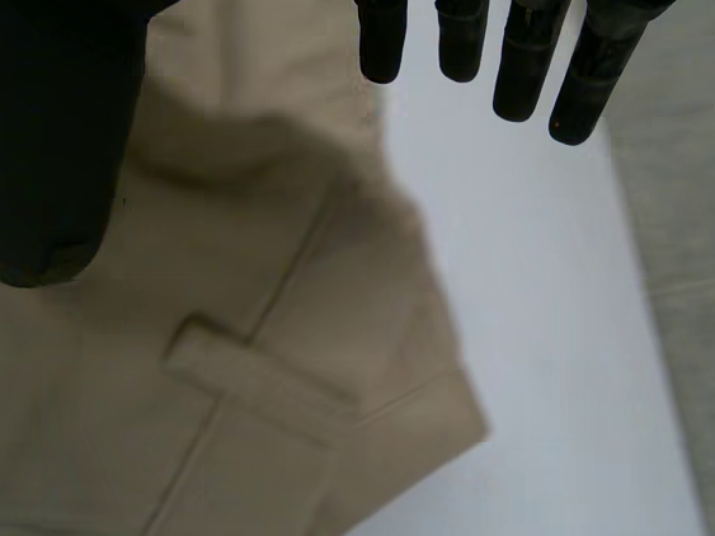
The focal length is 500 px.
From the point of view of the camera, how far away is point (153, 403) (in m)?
0.21

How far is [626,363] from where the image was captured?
1.715 ft

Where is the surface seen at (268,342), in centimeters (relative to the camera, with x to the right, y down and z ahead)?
(-4.4, 3.7, 25.0)

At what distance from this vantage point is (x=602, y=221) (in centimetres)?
60.6

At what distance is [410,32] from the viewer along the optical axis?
44.1cm

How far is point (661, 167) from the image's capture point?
0.61 meters

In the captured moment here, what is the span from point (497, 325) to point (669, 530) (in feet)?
0.96

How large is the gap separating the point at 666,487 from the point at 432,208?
38.4cm

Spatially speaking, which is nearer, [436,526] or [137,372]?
[137,372]

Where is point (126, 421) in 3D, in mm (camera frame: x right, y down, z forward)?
(-92, 61, 200)

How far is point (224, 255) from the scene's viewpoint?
248 millimetres

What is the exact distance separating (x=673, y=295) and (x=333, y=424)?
1.619ft

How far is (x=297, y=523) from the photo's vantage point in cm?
23.3

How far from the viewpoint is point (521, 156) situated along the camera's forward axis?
511 mm

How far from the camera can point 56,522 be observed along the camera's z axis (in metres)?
0.18

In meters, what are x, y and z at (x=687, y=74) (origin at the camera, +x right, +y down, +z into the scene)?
(0.415, -0.243, 0.612)

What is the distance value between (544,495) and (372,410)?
6.71 inches

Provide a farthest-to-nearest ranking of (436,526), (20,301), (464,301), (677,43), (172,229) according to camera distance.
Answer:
(677,43)
(464,301)
(436,526)
(172,229)
(20,301)

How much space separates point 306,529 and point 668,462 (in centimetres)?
45.6

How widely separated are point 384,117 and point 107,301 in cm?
24.1

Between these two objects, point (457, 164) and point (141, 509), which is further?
point (457, 164)

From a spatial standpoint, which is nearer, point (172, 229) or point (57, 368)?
point (57, 368)

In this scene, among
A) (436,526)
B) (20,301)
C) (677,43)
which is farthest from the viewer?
(677,43)
